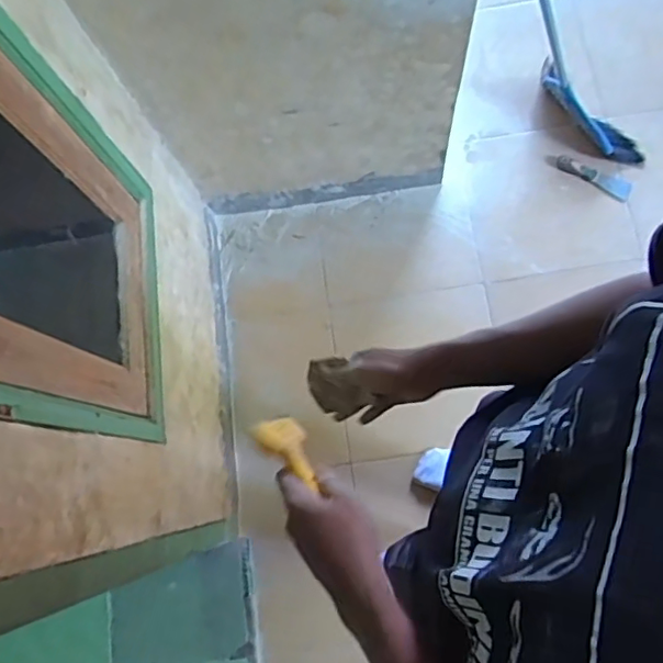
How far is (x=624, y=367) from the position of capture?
313mm

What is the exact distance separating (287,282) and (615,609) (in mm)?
1453

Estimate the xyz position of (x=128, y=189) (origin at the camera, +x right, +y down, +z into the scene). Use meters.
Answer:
(-0.362, -0.254, 1.108)

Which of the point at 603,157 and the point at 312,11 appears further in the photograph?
the point at 603,157

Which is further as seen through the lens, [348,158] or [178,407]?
[348,158]

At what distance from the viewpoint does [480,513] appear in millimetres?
420

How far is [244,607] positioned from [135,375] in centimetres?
71.2

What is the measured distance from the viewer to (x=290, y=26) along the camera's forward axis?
1.02 metres

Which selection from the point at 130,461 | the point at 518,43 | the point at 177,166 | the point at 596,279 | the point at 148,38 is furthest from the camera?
the point at 518,43

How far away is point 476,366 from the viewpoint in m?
0.57

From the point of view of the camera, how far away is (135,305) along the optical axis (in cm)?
105.6

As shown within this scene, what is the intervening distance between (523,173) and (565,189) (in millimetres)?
115

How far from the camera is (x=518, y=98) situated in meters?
1.67

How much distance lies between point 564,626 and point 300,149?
49.55 inches

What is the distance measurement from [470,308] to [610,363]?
1248 mm

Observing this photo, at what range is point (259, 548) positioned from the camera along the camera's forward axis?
1504 mm

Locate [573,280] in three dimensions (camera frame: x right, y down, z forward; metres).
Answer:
(0.599, -0.126, 1.533)

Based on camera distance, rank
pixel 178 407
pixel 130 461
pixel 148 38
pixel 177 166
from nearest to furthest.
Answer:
pixel 130 461
pixel 148 38
pixel 178 407
pixel 177 166

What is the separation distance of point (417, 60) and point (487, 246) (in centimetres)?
57.3

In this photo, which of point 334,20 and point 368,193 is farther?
point 368,193

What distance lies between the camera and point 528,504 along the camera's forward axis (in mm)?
368

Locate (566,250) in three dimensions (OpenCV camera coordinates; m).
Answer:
(0.589, -0.202, 1.550)

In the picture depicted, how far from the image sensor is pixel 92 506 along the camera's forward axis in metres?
0.77
